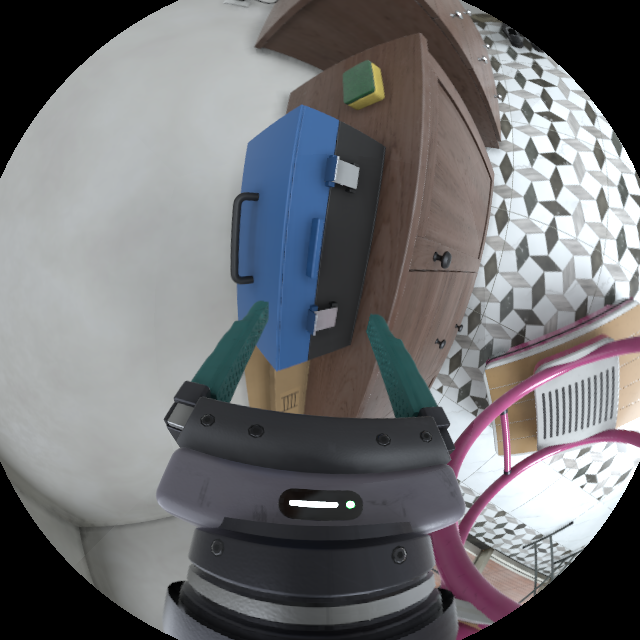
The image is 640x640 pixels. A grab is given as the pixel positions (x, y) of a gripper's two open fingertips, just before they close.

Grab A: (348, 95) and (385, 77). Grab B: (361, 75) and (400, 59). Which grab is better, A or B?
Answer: A

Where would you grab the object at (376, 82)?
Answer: [[349, 110], [387, 95]]

